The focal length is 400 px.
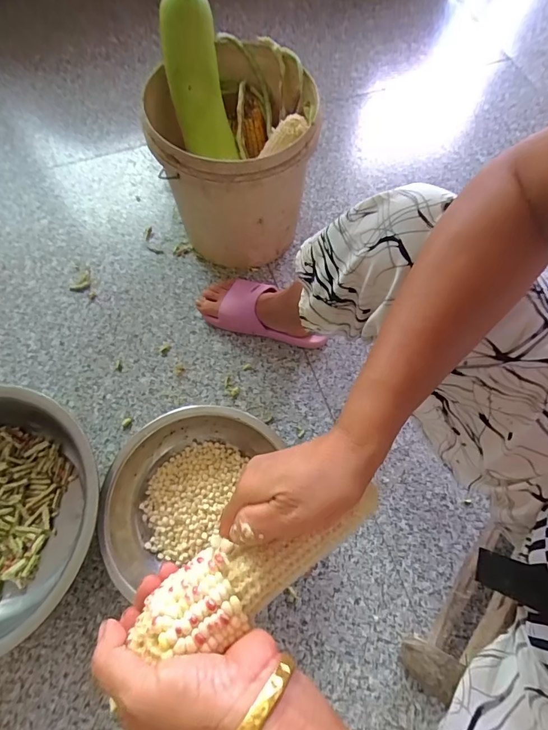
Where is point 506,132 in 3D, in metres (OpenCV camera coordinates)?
(0.560, -0.561, 0.968)

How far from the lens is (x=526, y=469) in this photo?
14.04 inches

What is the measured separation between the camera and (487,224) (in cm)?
24.8

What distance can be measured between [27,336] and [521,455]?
30.37 inches

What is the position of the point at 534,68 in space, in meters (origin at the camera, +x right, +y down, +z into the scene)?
(0.711, -0.809, 1.094)

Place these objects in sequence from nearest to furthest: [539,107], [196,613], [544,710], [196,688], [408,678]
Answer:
[196,688]
[196,613]
[544,710]
[408,678]
[539,107]

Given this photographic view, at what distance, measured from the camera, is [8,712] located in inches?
20.75

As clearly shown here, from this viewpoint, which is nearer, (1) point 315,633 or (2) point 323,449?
(2) point 323,449

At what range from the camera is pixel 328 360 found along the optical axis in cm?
71.7

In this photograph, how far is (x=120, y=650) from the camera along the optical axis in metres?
0.220

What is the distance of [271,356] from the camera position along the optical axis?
71.7cm

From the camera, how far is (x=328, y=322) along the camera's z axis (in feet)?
1.574

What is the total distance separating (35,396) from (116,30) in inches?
38.44

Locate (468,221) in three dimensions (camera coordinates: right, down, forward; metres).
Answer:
(0.123, -0.091, 0.254)

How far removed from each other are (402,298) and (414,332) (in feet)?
0.107

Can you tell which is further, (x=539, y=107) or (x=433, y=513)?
(x=539, y=107)

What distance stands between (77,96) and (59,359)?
664 mm

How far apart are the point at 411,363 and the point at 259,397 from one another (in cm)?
45.9

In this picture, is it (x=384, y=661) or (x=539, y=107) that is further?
(x=539, y=107)

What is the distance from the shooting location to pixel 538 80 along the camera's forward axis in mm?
1068

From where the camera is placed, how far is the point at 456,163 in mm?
922

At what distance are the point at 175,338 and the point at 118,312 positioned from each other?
12.2 centimetres

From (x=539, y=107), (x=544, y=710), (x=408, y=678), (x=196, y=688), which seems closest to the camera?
(x=196, y=688)
